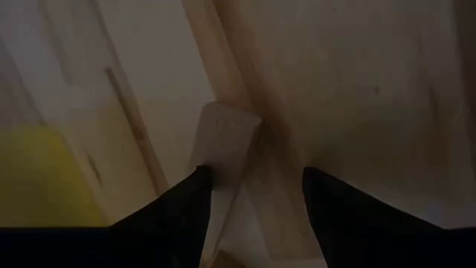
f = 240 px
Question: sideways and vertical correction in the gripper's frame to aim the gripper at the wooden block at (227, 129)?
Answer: 1.6 cm to the left and 2.1 cm up

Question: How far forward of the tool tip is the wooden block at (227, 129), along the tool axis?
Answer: 0.8 cm

